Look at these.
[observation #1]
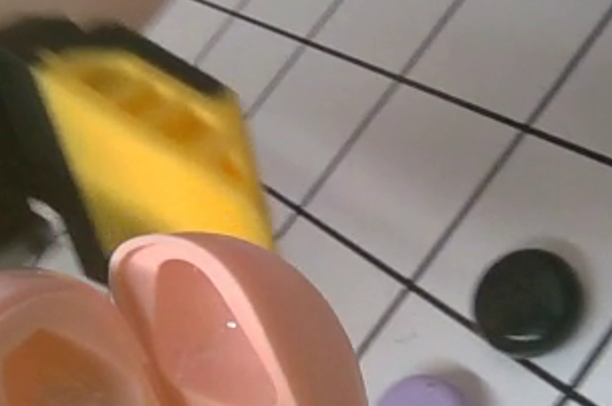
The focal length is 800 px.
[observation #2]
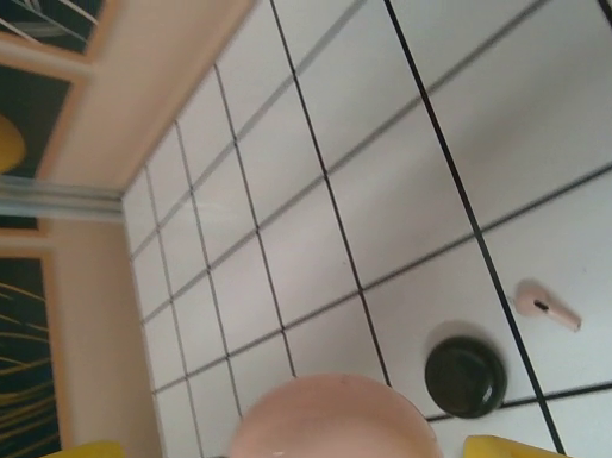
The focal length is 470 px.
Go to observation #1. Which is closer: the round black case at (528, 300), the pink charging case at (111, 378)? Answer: pink charging case
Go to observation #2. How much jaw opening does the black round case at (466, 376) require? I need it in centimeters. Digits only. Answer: 4.7
